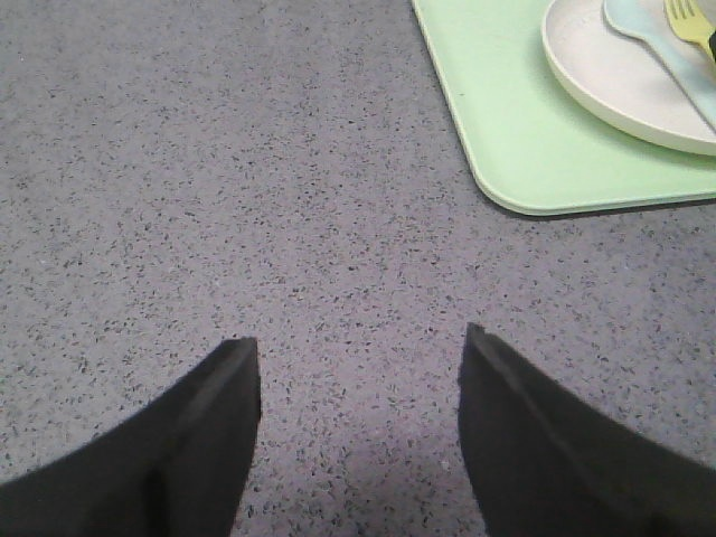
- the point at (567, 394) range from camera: 4 in
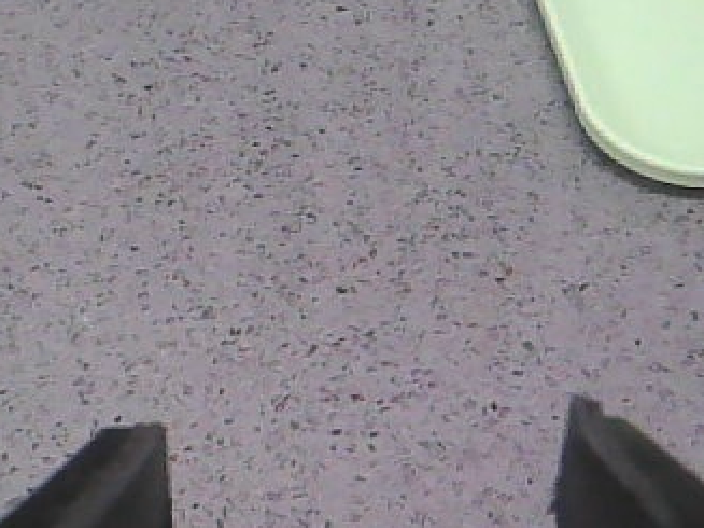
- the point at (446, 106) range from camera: 13 in
